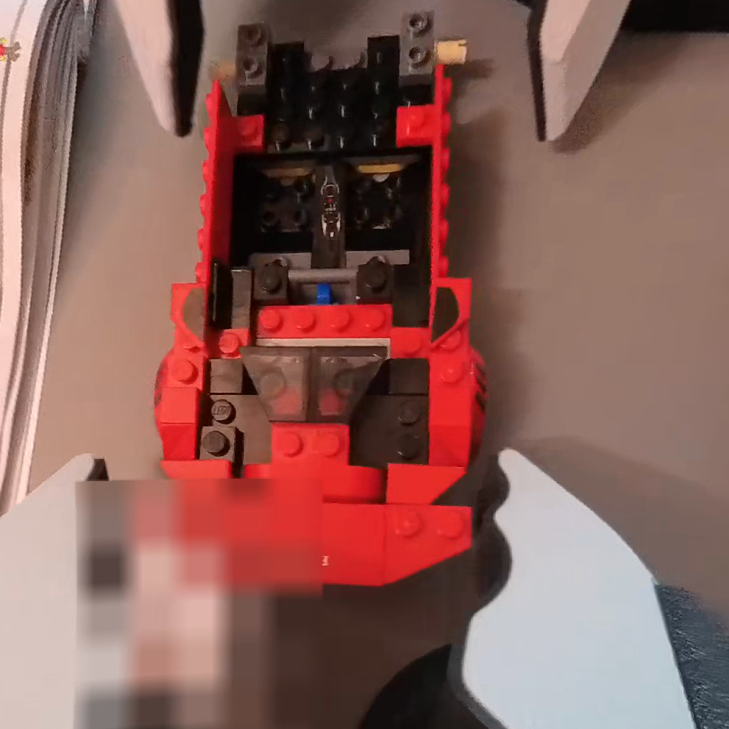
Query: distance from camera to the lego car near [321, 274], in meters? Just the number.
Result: 0.147
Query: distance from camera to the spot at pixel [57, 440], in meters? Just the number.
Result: 0.151
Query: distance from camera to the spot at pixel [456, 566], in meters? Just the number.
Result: 0.141
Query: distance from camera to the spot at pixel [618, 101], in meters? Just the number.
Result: 0.175
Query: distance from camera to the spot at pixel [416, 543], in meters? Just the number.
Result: 0.112
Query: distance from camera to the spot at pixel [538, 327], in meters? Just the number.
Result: 0.158
